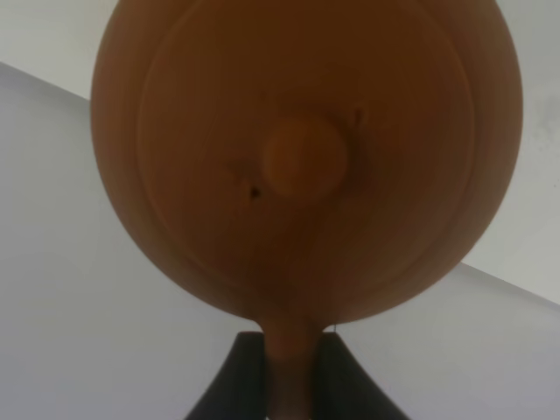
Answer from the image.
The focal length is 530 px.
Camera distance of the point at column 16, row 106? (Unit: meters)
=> Approximately 0.262 m.
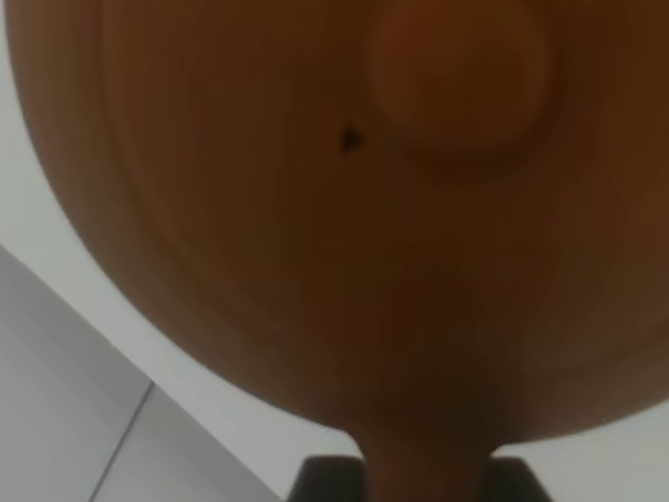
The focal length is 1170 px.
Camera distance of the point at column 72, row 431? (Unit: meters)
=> Approximately 0.339 m.
